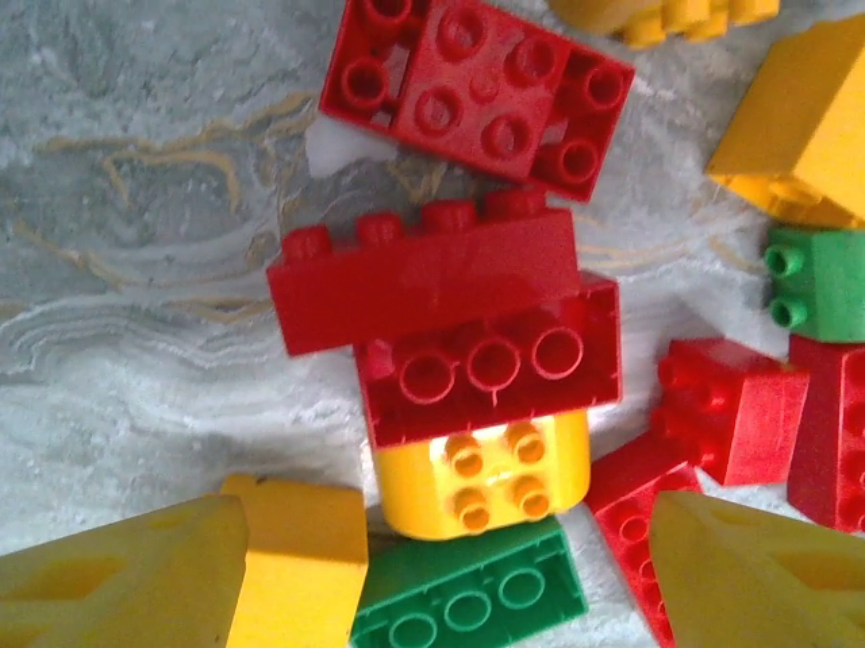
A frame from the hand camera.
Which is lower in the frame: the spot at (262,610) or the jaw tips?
The spot at (262,610) is lower in the frame.
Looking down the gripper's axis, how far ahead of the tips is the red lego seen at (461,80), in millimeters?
About 53 millimeters, forward only.
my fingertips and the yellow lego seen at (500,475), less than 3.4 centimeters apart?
Nope.
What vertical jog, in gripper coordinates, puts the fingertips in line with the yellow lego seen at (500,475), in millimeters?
Go 21 millimeters down.
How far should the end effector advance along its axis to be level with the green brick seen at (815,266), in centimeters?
6.7 centimeters in the pointing direction.
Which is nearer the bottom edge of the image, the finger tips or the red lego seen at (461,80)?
The finger tips are closer to the bottom edge than the red lego seen at (461,80).
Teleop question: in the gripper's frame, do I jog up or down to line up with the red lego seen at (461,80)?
You'd move up.
